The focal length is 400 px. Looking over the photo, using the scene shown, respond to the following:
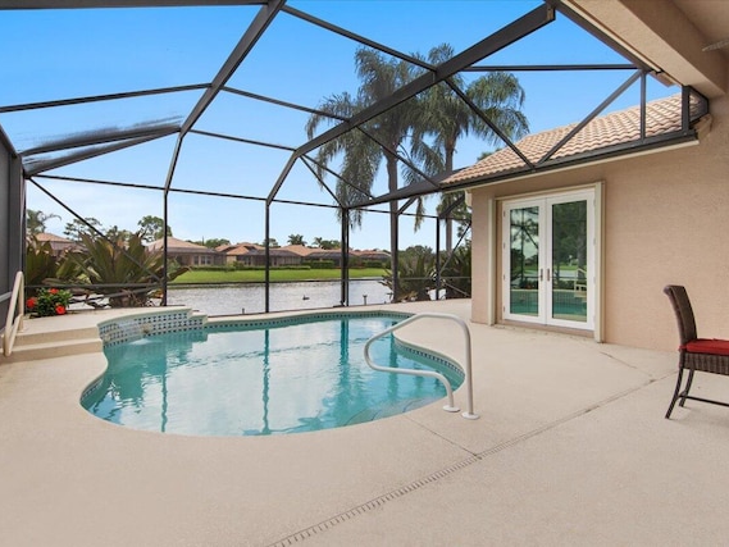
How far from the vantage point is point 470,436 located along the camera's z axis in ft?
9.52

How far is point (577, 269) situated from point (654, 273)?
3.82 ft

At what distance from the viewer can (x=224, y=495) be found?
7.23 feet

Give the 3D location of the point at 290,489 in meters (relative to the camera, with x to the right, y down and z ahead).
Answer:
(-0.41, 1.20, 2.23)

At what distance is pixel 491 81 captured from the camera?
17.3 meters

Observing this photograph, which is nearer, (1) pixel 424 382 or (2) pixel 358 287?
(1) pixel 424 382

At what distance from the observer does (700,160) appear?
5.21 meters

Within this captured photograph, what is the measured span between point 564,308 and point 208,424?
19.3 ft

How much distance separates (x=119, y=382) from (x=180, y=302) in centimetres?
559

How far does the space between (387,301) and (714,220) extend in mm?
8910

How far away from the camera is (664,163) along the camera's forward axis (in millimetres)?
5586

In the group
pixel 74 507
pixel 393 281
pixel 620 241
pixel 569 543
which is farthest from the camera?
pixel 393 281

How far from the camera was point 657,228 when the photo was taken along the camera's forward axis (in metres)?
5.65

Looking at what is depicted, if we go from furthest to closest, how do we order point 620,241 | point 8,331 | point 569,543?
point 620,241
point 8,331
point 569,543

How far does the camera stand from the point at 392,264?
12.3 m

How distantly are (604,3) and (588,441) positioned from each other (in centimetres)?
337

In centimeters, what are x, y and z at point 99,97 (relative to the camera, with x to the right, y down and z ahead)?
(-358, -238, 559)

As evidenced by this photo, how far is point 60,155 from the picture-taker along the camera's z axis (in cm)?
774

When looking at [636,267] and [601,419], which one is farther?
[636,267]

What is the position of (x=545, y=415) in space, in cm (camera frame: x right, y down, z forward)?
(151, 118, 326)

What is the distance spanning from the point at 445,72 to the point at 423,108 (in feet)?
38.7

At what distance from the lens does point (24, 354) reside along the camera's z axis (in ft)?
17.7

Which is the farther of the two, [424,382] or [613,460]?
[424,382]
